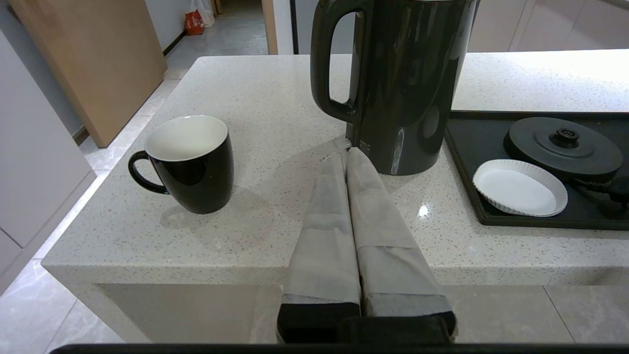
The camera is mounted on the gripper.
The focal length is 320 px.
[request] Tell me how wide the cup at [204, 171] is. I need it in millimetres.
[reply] 98 millimetres
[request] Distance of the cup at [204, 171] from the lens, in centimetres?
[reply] 32.4 centimetres
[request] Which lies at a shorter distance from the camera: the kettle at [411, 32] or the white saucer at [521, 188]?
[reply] the kettle
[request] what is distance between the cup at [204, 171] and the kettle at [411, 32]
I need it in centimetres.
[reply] 25.1 centimetres
